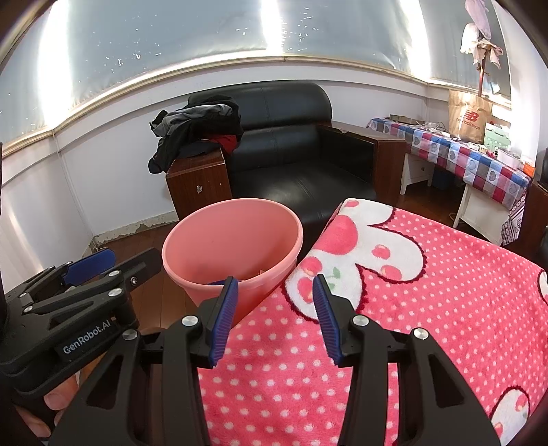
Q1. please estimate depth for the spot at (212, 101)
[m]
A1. 0.701

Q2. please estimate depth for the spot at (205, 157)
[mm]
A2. 618

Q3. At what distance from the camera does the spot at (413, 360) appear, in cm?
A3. 5.2

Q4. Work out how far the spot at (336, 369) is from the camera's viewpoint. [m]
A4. 0.168

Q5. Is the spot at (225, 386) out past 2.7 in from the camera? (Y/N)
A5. Y

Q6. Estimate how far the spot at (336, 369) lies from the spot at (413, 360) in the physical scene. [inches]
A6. 5.9

